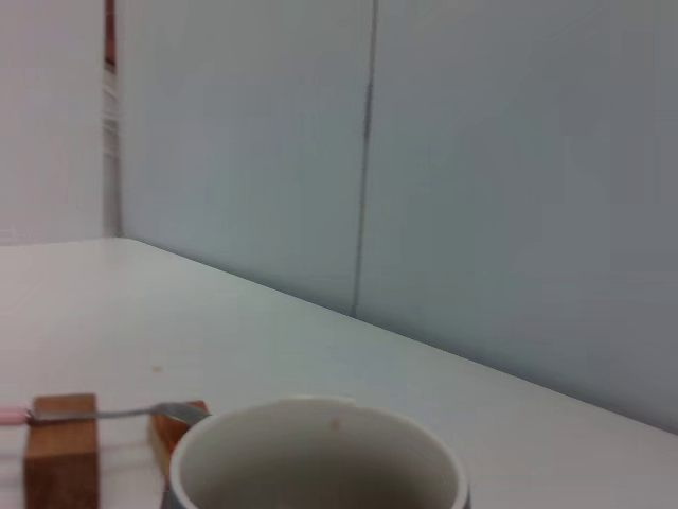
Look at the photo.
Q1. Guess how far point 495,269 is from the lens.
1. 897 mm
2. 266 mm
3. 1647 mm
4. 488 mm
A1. 4

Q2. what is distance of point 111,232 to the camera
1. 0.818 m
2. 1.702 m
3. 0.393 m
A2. 1

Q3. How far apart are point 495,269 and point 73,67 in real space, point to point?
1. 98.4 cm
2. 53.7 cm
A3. 2

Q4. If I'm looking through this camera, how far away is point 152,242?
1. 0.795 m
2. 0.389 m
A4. 1

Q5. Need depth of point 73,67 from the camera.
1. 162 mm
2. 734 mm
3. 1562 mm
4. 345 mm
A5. 2

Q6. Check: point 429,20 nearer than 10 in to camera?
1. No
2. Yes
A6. 1

